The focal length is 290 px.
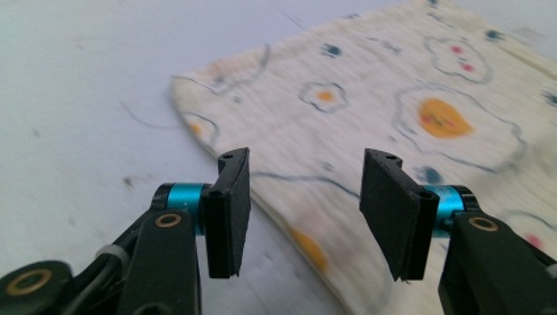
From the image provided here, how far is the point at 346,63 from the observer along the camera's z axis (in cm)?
21.3

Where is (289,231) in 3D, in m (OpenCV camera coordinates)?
(0.005, 0.035, 0.134)

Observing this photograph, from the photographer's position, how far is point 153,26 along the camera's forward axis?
20.9 cm

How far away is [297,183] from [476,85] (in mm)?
172

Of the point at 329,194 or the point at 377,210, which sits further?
the point at 329,194

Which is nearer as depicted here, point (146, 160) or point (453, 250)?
point (453, 250)

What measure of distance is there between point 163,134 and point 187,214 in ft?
0.330

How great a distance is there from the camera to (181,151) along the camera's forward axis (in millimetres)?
152

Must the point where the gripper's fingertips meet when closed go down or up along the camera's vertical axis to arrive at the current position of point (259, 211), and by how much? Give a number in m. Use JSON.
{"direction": "down", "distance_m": 0.019}

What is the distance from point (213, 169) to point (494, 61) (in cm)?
25.4

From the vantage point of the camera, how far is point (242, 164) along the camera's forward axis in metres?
0.090

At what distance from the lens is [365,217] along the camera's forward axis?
10.2 cm

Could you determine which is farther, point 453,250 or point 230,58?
point 230,58

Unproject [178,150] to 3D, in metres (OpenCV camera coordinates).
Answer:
(-0.054, -0.004, 0.152)

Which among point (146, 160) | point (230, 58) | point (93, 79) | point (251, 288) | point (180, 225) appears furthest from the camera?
point (230, 58)

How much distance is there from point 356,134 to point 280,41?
0.324 feet

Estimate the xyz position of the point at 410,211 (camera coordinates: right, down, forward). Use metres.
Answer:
(0.033, 0.014, 0.072)

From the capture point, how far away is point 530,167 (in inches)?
6.95

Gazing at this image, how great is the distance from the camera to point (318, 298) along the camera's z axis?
11.9 cm

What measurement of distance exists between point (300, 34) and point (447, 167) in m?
0.145

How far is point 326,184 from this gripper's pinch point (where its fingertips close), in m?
0.041

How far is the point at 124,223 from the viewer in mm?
127

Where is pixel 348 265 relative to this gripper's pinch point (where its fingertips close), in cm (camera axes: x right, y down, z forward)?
(2.2, 4.1, 1.5)

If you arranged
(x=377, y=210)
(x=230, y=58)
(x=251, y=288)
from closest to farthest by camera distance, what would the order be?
(x=377, y=210)
(x=251, y=288)
(x=230, y=58)

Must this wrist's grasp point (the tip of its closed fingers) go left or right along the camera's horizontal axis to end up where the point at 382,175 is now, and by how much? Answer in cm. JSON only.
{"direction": "right", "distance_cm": 2.3}

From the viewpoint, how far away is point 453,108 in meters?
0.199

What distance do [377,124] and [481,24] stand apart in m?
0.199
